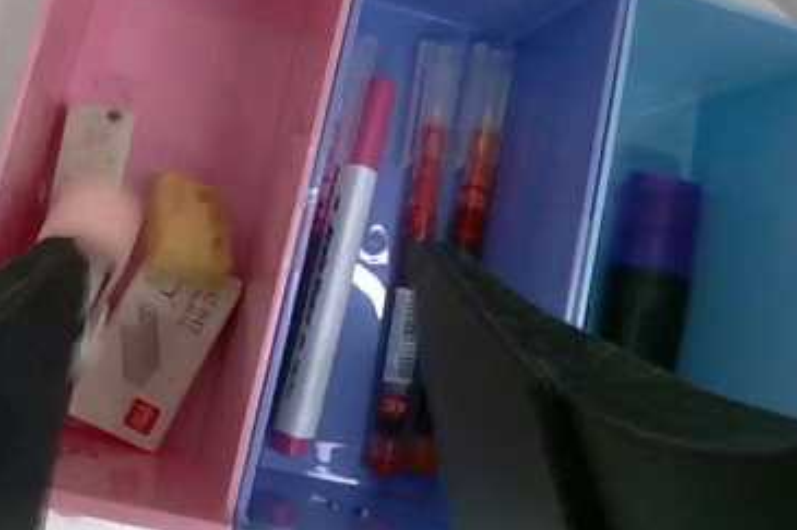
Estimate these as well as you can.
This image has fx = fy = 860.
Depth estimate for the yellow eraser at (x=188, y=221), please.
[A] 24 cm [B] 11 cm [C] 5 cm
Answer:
[A] 24 cm
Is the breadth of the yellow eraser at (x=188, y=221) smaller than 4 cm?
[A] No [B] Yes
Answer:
[B] Yes
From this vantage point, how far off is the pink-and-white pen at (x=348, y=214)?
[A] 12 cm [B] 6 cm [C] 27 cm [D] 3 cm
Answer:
[C] 27 cm
